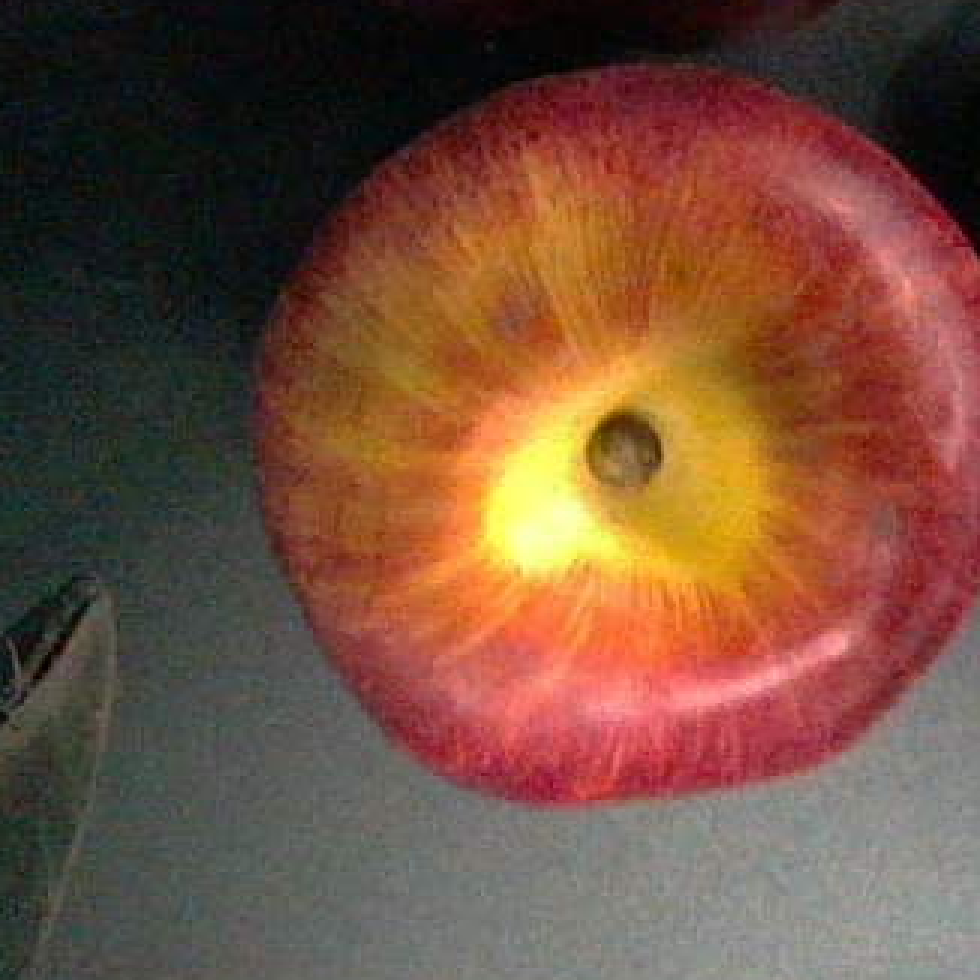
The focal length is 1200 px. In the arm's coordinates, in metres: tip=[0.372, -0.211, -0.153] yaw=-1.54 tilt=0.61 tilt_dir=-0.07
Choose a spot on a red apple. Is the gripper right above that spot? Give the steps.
Red apple: at (632, 428)
Spot straight below the gripper: (599, 625)
Gap right in the image ≈ 0.002 m
Gap up in the image ≈ 0.016 m
Image right, in the arm's axes = (cos(yaw), sin(yaw)) = (cos(-1.54), sin(-1.54)) = (0.031, -1.000)
Image up, in the arm's axes = (-sin(yaw), cos(yaw)) = (1.000, 0.031)
Move = gap right × image right + gap up × image up = 0.002 × (0.031, -1.000) + 0.016 × (1.000, 0.031) = (0.016, -0.002) m
Goal = tip + move = (0.372, -0.211) + (0.016, -0.002) = (0.388, -0.213) m
Length of the move = √(0.016² + (-0.002)²) = 0.016 m
Lined up (within 0.02 m)? 0.016 < 0.02, so yes
